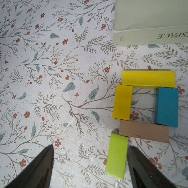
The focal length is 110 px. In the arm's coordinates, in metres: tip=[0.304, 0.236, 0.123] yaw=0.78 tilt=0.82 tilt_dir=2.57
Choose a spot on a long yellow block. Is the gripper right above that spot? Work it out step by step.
Long yellow block: at (148, 79)
Spot straight below the gripper: (106, 141)
Error right in the picture ~ 0.084 m
Error up in the picture ~ 0.103 m
Picture right, in the arm's axes = (cos(yaw), sin(yaw)) = (cos(0.78), sin(0.78)) = (0.711, 0.703)
Picture up, in the arm's axes = (-sin(yaw), cos(yaw)) = (-0.703, 0.711)
Move = error right * picture right + error up * picture up = 0.084 * (0.711, 0.703) + 0.103 * (-0.703, 0.711) = (-0.013, 0.132) m
New position = tip + move = (0.304, 0.236) + (-0.013, 0.132) = (0.291, 0.368) m
Length of the move = sqrt((-0.013)**2 + 0.132**2) = 0.133 m
Lined up (within 0.02 m)? 0.133 >= 0.02, so no
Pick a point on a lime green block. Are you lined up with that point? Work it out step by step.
Lime green block: at (117, 156)
Spot straight below the gripper: (106, 141)
Error right in the picture ~ 0.018 m
Error up in the picture ~ -0.020 m
Picture right, in the arm's axes = (cos(yaw), sin(yaw)) = (cos(0.78), sin(0.78)) = (0.711, 0.703)
Picture up, in the arm's axes = (-sin(yaw), cos(yaw)) = (-0.703, 0.711)
Move = error right * picture right + error up * picture up = 0.018 * (0.711, 0.703) + (-0.020) * (-0.703, 0.711) = (0.027, -0.002) m
New position = tip + move = (0.304, 0.236) + (0.027, -0.002) = (0.331, 0.234) m
Length of the move = sqrt(0.027**2 + (-0.002)**2) = 0.027 m
Lined up (within 0.02 m)? 0.027 >= 0.02, so no
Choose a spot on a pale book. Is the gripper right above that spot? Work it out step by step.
Pale book: at (173, 15)
Spot straight below the gripper: (106, 141)
Error right in the picture ~ 0.135 m
Error up in the picture ~ 0.202 m
Picture right, in the arm's axes = (cos(yaw), sin(yaw)) = (cos(0.78), sin(0.78)) = (0.711, 0.703)
Picture up, in the arm's axes = (-sin(yaw), cos(yaw)) = (-0.703, 0.711)
Move = error right * picture right + error up * picture up = 0.135 * (0.711, 0.703) + 0.202 * (-0.703, 0.711) = (-0.046, 0.239) m
New position = tip + move = (0.304, 0.236) + (-0.046, 0.239) = (0.258, 0.475) m
Length of the move = sqrt((-0.046)**2 + 0.239**2) = 0.243 m
Lined up (within 0.02 m)? 0.243 >= 0.02, so no
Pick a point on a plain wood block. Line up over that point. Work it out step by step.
Plain wood block: at (143, 133)
Spot straight below the gripper: (106, 141)
Error right in the picture ~ 0.064 m
Error up in the picture ~ 0.015 m
Picture right, in the arm's axes = (cos(yaw), sin(yaw)) = (cos(0.78), sin(0.78)) = (0.711, 0.703)
Picture up, in the arm's axes = (-sin(yaw), cos(yaw)) = (-0.703, 0.711)
Move = error right * picture right + error up * picture up = 0.064 * (0.711, 0.703) + 0.015 * (-0.703, 0.711) = (0.035, 0.056) m
New position = tip + move = (0.304, 0.236) + (0.035, 0.056) = (0.339, 0.292) m
Length of the move = sqrt(0.035**2 + 0.056**2) = 0.066 m
Already lined up (within 0.02 m)? 0.066 >= 0.02, so no
